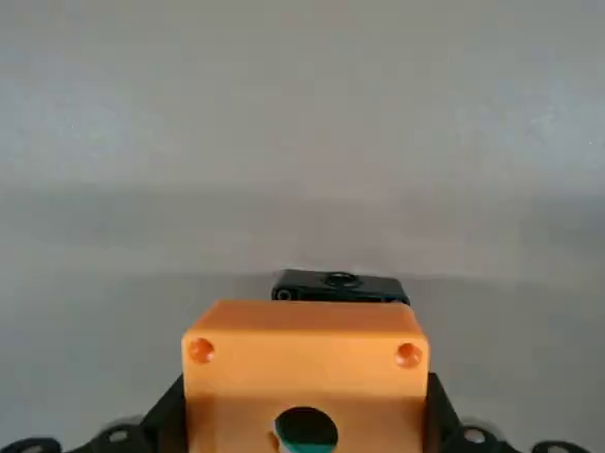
> Could you tell me the side and height adjustment to line the gripper up with the small black block?
You'd go 0.5 in right and 1.0 in up.
> How far are the gripper fingertips from the orange button box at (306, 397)?
Approximately 1.2 in.
> What is the projected distance from the fingertips to the small black block along the approach direction?
Close to 2.3 in.
> Is the green button positioned less than 3 in from the arm's fingertips?
Yes
